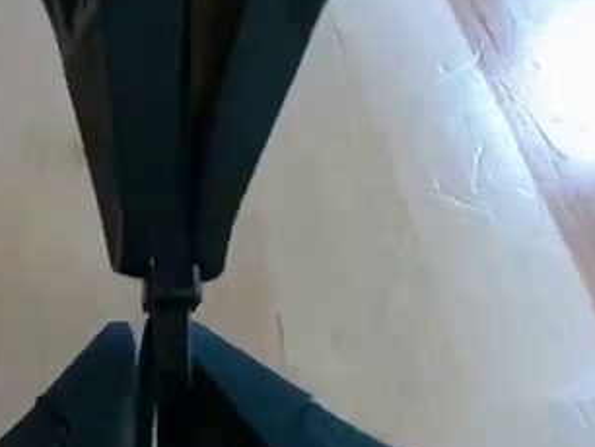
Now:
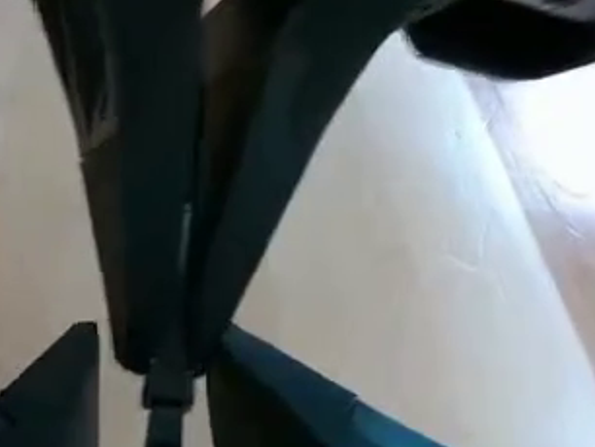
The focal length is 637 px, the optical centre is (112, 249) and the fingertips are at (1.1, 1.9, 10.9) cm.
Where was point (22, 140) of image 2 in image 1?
out of view
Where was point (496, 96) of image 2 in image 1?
[484, 28]
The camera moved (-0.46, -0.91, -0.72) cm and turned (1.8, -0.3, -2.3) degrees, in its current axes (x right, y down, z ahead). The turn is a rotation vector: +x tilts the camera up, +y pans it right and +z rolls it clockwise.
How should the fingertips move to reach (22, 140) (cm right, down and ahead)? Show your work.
Match in image 1: out of view, so can't triangulate
Depth: about 20.7 cm
Right of the camera = (x - centre x) * depth / focal length = (22 - 112) * 20.7 / 637 = -2.9 cm
Down from the camera = (y - centre y) * depth / focal length = (140 - 249) * 20.7 / 637 = -3.5 cm
Offset = (right, down, depth) - fingertips = (-2.9, -3.5, 20.7) - (1.1, 1.9, 10.9) = (-4.0, -5.4, 9.8) cm
Between the fingers? no
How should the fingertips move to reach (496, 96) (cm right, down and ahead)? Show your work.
Match in image 1: (484, 28)
Lens distortion: small
Without the rotation = (484, 28) rotated by (-1.8, 0.3, 2.3) degrees = (493, 65)
Shift in y = 65 - 96 = -31 px
Pixels from centre = 65 - 249 = -184 px
Depth = (focal length * move down - pixels from centre * move ahead) / shift = (637 * (-0.91) - (-184) * (-0.72)) / (-31) = (-579.67 - 132.48) / (-31) = -712.15 / (-31) = 23.0 cm
Right of the camera: about 14.0 cm
Down from the camera: about -5.6 cm
Offset = (right, down, depth) - fingertips = (14.0, -5.6, 23.0) - (1.1, 1.9, 10.9) = (12.9, -7.5, 12.1) cm
Between the fingers? no
